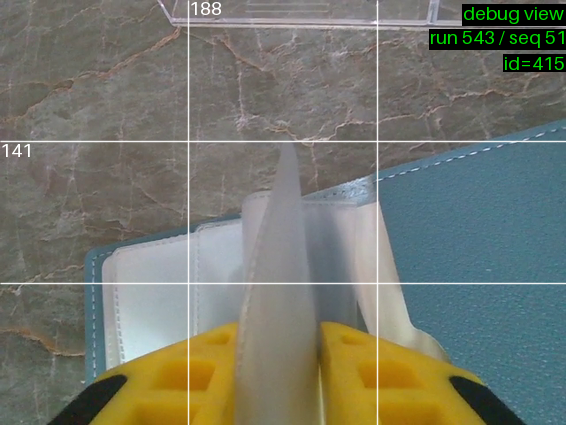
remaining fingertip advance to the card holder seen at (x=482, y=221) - 1.3 cm.
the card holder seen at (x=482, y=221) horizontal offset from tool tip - 5.2 cm to the right.
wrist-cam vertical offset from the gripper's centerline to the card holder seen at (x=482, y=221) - 2.9 cm up.
